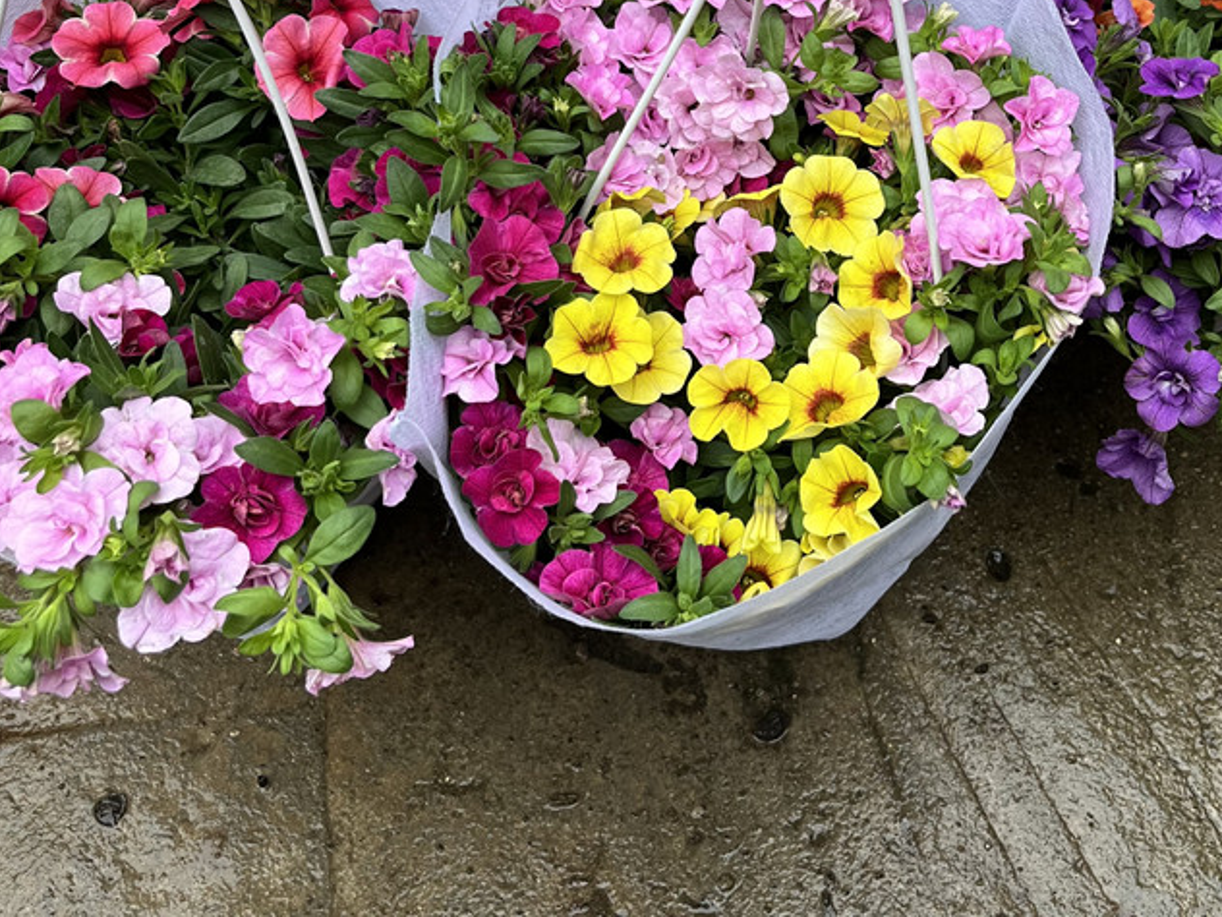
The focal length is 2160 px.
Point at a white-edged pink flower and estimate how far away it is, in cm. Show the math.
Location: (198, 594)
Edge pixels: (134, 649), (234, 536)
Apparent span = √((234 - 134)² + (649 - 536)²) = 151 px
True span ≈ 5.8 cm
Depth = focal length · true span / apparent span = 2160 · 5.8 / 151 = 83.0 cm
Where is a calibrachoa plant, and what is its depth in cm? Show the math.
Location: (733, 267)
Edge pixels: (484, 529), (965, 29)
Apparent span = √((965 - 484)² + (529 - 29)²) = 694 px
True span ≈ 29.2 cm
Depth = focal length · true span / apparent span = 2160 · 29.2 / 694 = 90.9 cm
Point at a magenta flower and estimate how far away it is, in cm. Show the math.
Location: (596, 579)
Edge pixels: (540, 577), (656, 583)
Apparent span = √((656 - 540)² + (583 - 577)²) = 116 px
True span ≈ 4.7 cm
Depth = focal length · true span / apparent span = 2160 · 4.7 / 116 = 87.5 cm
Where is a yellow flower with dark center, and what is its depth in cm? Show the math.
Location: (832, 204)
Edge pixels: (789, 171), (871, 236)
Apparent span = √((871 - 789)² + (236 - 171)²) = 105 px
True span ≈ 4.4 cm
Depth = focal length · true span / apparent span = 2160 · 4.4 / 105 = 90.5 cm
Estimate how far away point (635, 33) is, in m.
0.952
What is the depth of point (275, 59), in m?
0.940
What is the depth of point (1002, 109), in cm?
95.4
